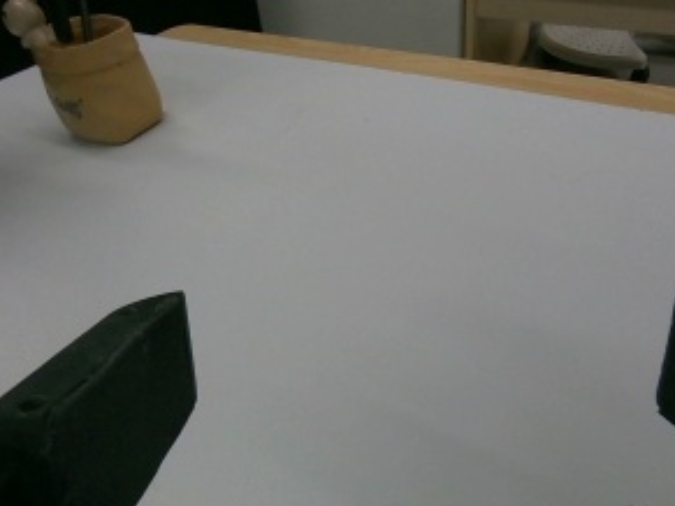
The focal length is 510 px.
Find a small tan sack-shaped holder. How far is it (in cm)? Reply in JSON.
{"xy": [103, 89], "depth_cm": 37.4}
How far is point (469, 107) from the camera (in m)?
0.399
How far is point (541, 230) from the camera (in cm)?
28.5
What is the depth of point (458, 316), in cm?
24.4
